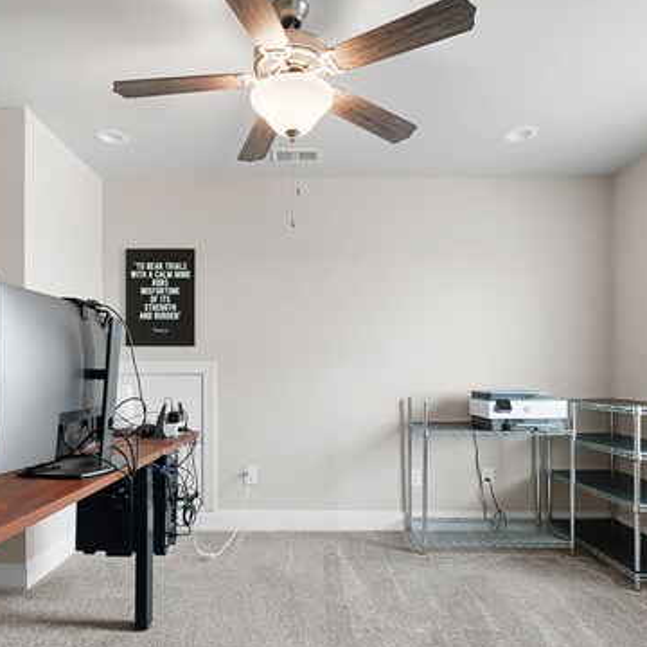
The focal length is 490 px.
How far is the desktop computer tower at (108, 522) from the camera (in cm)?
213.7
